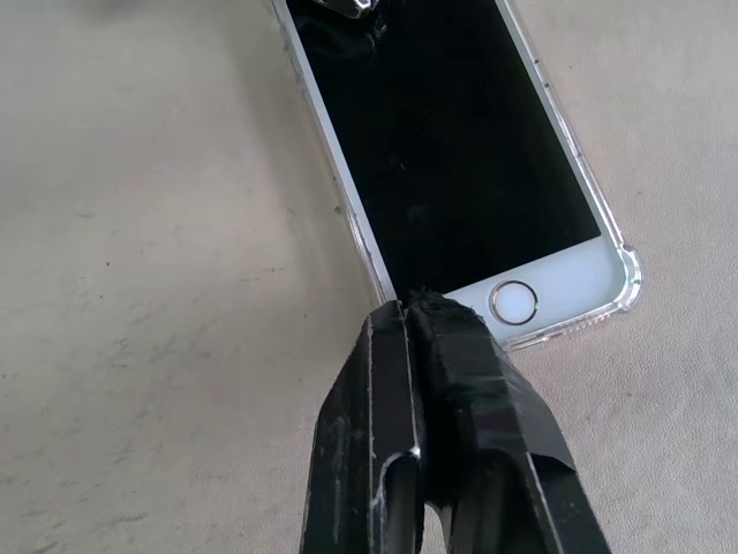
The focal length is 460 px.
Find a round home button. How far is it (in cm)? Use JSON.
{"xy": [514, 301], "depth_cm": 10.5}
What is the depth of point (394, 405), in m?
0.060
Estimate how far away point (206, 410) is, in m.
0.107
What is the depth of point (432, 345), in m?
0.069
